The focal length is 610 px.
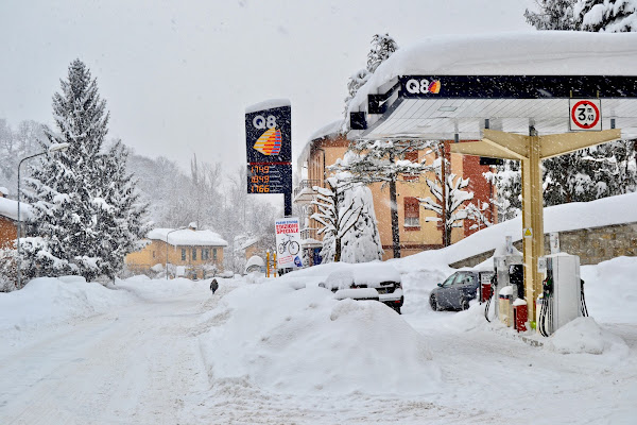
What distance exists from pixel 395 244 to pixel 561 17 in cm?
1450

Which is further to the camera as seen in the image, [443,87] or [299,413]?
[443,87]

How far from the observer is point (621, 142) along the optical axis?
26438 millimetres

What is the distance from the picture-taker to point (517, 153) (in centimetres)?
1357

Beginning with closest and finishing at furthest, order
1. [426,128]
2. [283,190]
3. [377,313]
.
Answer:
[377,313], [426,128], [283,190]

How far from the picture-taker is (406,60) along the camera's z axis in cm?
1141

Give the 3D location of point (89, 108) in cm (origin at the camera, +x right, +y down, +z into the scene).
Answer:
(-1414, -640, 3791)

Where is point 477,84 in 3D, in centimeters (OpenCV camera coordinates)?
(301, -243, 1165)

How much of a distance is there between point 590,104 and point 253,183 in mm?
14852

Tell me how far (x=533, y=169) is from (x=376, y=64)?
78.9 feet

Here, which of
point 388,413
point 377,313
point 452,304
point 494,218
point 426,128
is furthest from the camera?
point 494,218

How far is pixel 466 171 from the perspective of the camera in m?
44.4

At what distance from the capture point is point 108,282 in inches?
1540

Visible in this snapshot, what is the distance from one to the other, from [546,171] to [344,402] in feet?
77.9

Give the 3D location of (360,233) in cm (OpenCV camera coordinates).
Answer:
(243, 120, 3547)

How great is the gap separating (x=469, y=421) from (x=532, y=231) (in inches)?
300

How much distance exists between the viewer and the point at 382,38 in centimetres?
3659

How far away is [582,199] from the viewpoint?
94.5 feet

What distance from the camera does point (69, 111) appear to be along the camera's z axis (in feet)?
123

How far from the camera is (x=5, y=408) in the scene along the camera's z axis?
7918mm

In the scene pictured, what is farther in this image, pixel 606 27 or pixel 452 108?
pixel 606 27

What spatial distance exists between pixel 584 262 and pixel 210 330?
576 inches

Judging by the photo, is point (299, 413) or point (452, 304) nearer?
point (299, 413)
